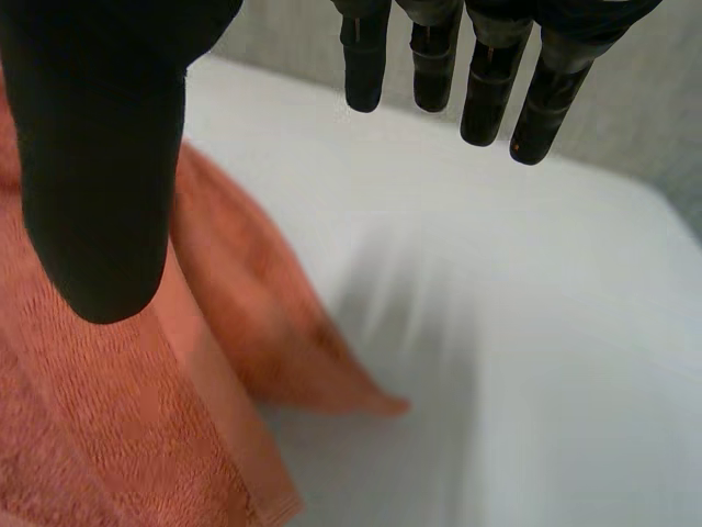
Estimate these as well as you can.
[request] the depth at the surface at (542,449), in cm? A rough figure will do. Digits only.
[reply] 22
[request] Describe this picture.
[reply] Black robotic fingers hover over a white surface with an orange towel lying on the left and soft finger shadows in the middle.
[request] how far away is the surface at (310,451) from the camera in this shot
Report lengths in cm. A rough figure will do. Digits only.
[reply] 20
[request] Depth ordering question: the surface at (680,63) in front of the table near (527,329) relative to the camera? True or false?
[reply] false
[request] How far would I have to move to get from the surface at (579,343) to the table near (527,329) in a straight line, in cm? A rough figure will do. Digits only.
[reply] 4
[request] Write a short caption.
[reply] A black robot hand reaches over a white table beside an orange towel.
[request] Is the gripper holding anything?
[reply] No, the black fingers are open and don't appear to be gripping anything.
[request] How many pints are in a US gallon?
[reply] Eight pints
